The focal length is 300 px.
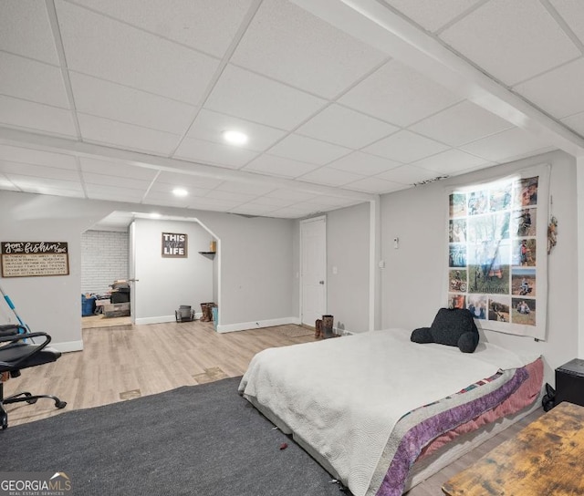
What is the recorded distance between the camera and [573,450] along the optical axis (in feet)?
4.34

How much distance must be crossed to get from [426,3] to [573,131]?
2.03m

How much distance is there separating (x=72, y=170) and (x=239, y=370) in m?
3.04

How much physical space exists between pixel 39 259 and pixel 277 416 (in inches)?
168

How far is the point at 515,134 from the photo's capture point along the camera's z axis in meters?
2.46

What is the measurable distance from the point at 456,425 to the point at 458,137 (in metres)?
2.16

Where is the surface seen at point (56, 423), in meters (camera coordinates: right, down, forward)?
(-2.02, 1.50, 2.59)

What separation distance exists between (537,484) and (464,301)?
2.62 metres

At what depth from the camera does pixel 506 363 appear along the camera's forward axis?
2689mm

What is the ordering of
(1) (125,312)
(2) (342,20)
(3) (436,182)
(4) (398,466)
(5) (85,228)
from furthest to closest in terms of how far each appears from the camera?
(1) (125,312), (5) (85,228), (3) (436,182), (4) (398,466), (2) (342,20)

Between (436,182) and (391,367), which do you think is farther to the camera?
(436,182)

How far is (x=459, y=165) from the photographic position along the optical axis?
324cm

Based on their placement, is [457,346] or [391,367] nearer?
[391,367]

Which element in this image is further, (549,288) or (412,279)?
(412,279)

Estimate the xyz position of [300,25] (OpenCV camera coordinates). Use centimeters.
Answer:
(4, -97, 132)

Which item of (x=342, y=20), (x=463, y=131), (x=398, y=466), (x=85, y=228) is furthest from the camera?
(x=85, y=228)

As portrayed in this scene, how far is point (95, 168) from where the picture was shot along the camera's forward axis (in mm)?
3244

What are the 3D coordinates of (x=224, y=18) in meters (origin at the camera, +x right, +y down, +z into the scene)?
(-0.29, -0.97, 1.28)

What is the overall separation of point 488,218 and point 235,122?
2862mm

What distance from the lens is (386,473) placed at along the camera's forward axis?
170 cm

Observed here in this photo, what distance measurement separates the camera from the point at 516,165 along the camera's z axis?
3.13 m

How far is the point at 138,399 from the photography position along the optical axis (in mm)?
3062

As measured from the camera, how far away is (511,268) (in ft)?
10.2
